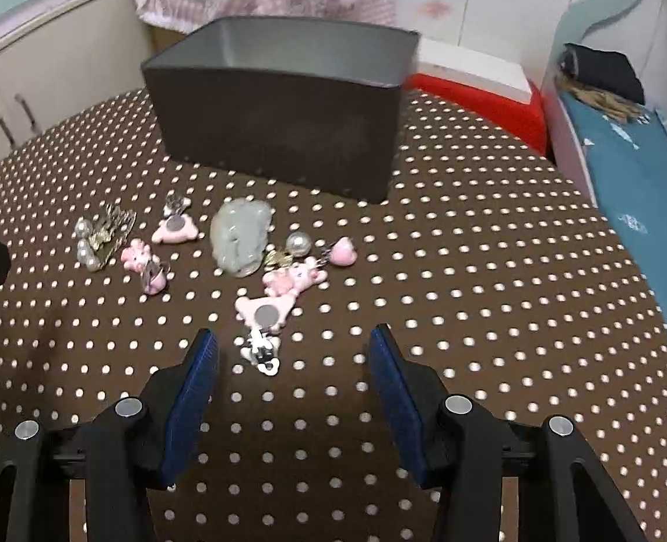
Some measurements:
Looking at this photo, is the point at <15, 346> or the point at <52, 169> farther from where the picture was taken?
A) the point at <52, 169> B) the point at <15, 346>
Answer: A) the point at <52, 169>
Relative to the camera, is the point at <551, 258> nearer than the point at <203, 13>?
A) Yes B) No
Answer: A) Yes
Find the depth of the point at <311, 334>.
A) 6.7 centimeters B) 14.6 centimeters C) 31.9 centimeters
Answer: B) 14.6 centimeters
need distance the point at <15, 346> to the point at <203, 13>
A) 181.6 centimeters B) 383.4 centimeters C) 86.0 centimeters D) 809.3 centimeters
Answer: C) 86.0 centimeters
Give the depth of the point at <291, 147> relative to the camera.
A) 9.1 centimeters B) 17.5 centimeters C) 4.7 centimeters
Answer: B) 17.5 centimeters
